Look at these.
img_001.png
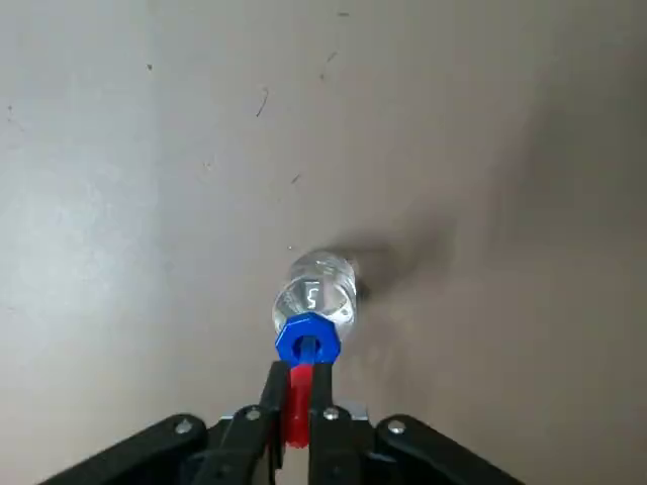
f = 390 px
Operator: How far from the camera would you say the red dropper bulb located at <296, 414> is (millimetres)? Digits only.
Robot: 134
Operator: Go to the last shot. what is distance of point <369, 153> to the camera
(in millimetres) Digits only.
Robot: 291
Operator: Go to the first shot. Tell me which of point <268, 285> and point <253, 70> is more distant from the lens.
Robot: point <268, 285>
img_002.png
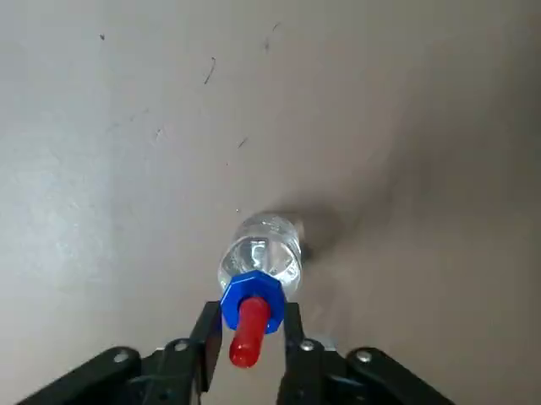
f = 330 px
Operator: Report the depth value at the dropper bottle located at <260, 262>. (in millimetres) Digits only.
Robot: 201
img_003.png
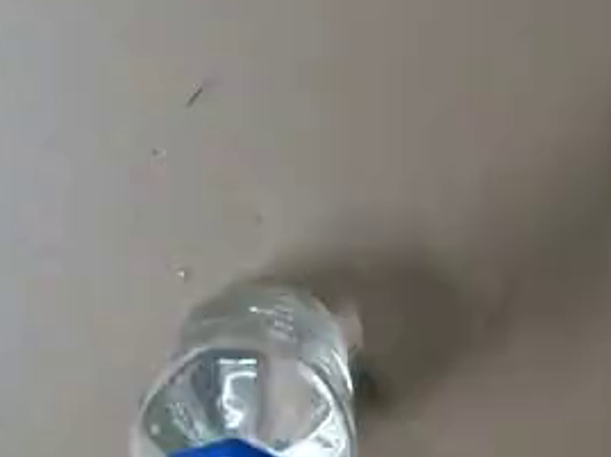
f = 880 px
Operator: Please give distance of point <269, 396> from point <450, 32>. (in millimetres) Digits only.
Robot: 119
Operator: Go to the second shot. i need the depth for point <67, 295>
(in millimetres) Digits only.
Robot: 295
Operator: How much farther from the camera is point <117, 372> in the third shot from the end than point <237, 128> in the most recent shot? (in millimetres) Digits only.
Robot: 89
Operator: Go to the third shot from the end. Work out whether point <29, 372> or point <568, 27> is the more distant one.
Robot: point <29, 372>
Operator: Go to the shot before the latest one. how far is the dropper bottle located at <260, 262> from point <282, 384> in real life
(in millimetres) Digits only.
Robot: 119
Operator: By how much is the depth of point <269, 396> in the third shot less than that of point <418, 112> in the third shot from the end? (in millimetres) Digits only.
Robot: 70
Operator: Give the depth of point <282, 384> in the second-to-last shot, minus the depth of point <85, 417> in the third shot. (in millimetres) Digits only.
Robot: -198
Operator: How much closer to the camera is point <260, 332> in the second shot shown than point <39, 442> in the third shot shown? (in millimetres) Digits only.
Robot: 134
